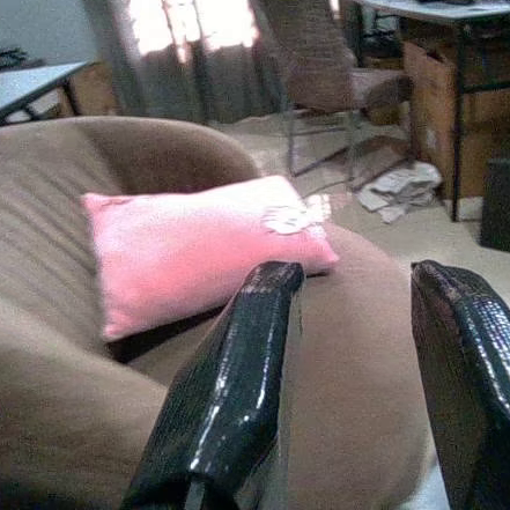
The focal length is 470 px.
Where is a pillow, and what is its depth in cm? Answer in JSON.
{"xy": [175, 255], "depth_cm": 72.8}
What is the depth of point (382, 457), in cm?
57.5
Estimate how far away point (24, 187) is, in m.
0.725
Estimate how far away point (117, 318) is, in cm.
68.3
